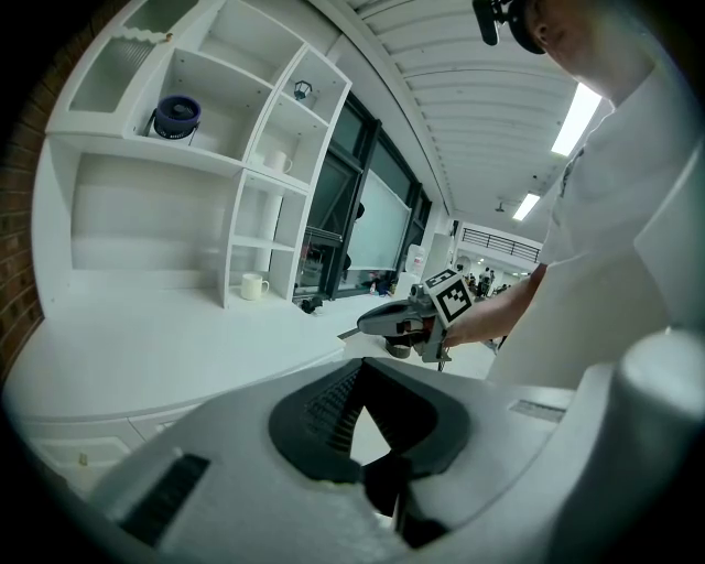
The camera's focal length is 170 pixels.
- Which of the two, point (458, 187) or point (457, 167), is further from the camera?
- Point (458, 187).
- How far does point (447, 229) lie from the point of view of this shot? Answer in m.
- ~4.48 m.
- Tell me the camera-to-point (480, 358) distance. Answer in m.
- ~2.13 m.
